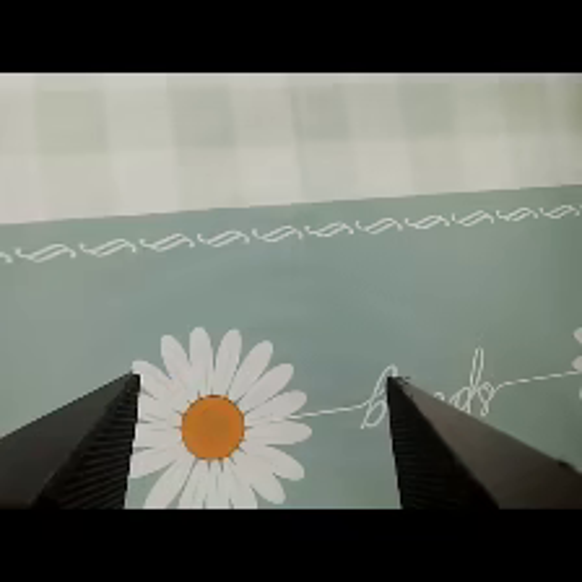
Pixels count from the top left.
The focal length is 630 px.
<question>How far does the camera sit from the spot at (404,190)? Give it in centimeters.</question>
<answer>41</answer>
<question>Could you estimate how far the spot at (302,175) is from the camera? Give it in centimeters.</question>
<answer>40</answer>
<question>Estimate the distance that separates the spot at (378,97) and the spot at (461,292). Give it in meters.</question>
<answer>0.14</answer>
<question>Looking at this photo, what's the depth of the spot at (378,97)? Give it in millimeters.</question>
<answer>417</answer>
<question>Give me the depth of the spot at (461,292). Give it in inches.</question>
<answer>16</answer>
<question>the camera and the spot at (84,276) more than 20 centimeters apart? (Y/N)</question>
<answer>Y</answer>
